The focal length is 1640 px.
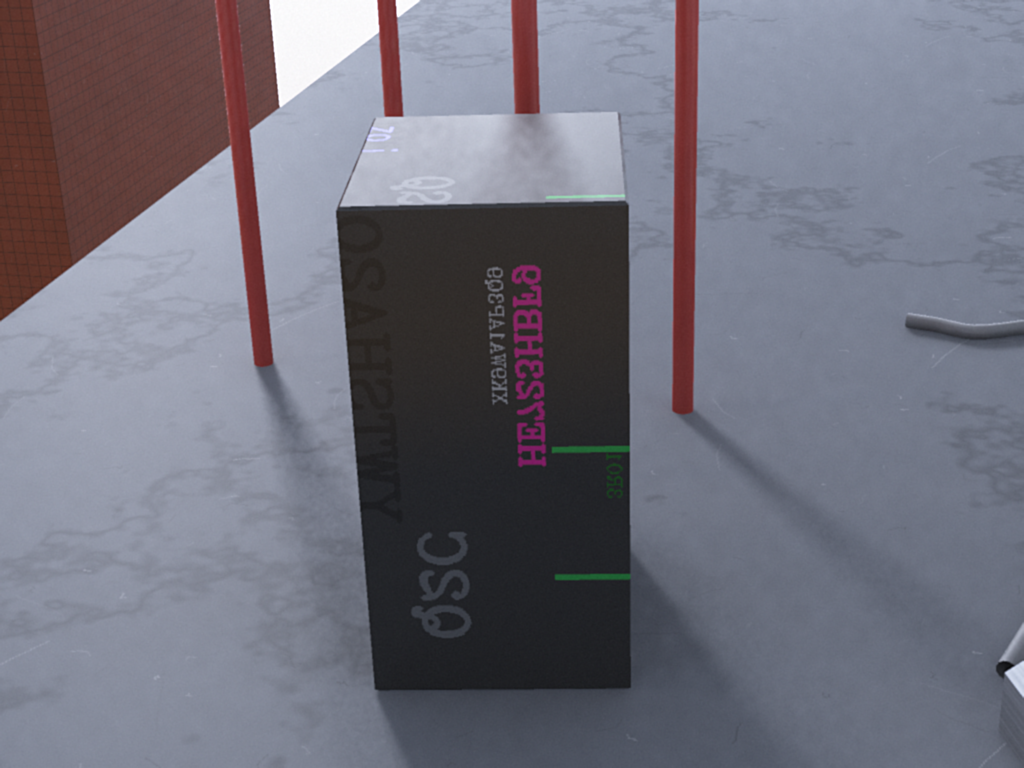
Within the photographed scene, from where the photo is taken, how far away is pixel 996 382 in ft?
1.856

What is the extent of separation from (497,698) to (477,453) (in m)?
0.067

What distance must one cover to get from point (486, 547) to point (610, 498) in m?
0.032

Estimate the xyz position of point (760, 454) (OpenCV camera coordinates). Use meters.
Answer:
(0.079, 0.022, 0.523)

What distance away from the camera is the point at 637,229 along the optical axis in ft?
2.371

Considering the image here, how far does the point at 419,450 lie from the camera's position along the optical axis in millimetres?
383

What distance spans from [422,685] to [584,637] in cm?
4.3

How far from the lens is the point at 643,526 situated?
1.585 ft

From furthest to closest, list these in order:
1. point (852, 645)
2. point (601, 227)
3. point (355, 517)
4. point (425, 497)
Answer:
1. point (355, 517)
2. point (852, 645)
3. point (425, 497)
4. point (601, 227)

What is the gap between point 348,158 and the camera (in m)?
0.837

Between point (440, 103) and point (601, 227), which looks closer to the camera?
point (601, 227)

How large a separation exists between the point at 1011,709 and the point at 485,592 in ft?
0.412

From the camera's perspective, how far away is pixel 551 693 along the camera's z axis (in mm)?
409

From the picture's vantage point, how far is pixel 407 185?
0.371 m

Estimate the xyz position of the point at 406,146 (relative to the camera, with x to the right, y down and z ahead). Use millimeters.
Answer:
(-26, -58, 400)

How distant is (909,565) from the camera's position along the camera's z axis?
45.8cm

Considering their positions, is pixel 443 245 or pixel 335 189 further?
pixel 335 189
